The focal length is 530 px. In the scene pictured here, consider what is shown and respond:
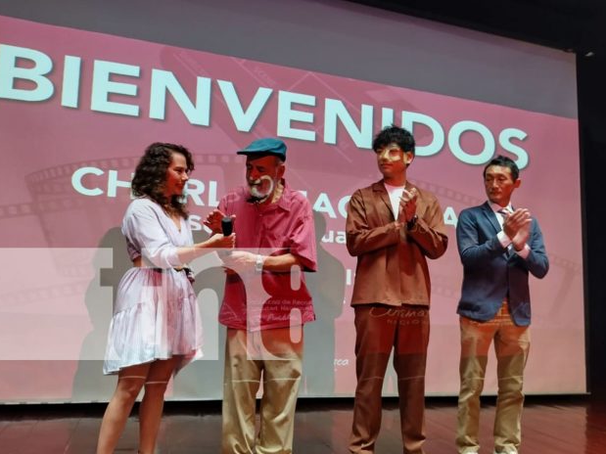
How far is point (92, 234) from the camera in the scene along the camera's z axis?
10.6ft

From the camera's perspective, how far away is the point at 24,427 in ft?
9.38

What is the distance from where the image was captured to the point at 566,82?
4.52 metres

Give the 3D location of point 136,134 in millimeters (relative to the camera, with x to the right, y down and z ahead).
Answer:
(-1055, -587, 3345)

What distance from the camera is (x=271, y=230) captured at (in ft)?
6.93

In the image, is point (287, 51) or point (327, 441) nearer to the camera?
point (327, 441)

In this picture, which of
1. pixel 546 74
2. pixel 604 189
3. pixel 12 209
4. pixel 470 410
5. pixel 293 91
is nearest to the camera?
pixel 470 410

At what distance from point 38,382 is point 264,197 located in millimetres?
1990

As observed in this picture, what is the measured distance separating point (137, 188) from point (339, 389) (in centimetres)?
219

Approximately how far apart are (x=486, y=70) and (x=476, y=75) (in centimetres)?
11

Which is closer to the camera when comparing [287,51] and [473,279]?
[473,279]

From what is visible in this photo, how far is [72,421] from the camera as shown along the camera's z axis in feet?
9.88

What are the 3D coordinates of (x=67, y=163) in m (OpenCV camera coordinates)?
(-1.43, -0.38, 3.21)

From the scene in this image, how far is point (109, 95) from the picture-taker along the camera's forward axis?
3305mm

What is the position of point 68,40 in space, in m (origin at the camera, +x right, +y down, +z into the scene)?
(-1.46, -1.16, 3.27)

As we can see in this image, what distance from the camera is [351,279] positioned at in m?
3.65

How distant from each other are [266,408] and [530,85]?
365 centimetres

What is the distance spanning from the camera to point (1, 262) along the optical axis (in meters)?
3.04

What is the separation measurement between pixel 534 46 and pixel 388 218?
9.82 ft

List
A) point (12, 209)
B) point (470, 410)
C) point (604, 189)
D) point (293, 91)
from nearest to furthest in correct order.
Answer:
point (470, 410) < point (12, 209) < point (293, 91) < point (604, 189)

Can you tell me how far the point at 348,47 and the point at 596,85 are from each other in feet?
9.30

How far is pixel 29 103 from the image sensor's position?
3155 millimetres
